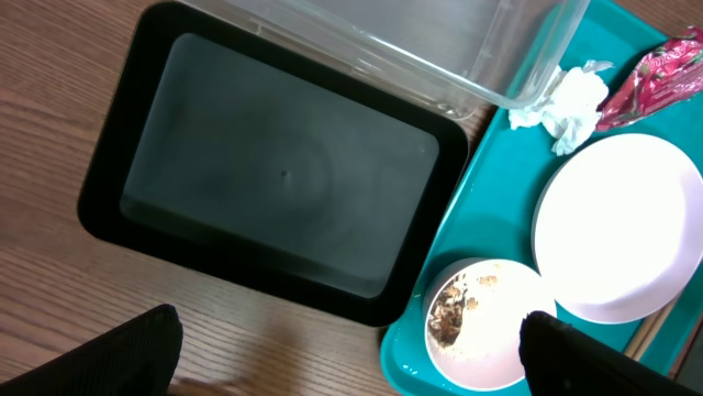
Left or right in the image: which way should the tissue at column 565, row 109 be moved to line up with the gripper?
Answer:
Left
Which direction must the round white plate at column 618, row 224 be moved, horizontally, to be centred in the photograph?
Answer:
Left
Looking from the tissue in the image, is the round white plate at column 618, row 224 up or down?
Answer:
Down
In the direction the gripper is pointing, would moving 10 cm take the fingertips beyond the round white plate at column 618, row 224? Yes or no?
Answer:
No
